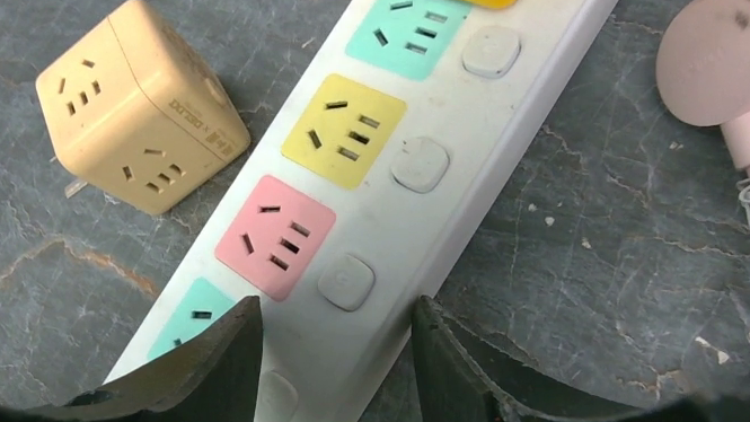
Does the ray from the fingers go within 4.5 centimetres of the white power strip at pixel (389, 249)? Return JSON.
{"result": true}
The beige cube adapter at pixel (143, 122) — how far ahead of the fingertips along the approach axis? In cm, please. Return JSON.
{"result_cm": 6.5}
What's the distance from the claw tips to the round plug at pixel (738, 54)? In cm, please. Return JSON.
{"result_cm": 12.9}
Lateral shift needed to align the end effector with the beige cube adapter at pixel (143, 122)? In cm, please. Return JSON. Positive means left.
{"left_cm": 7.0}
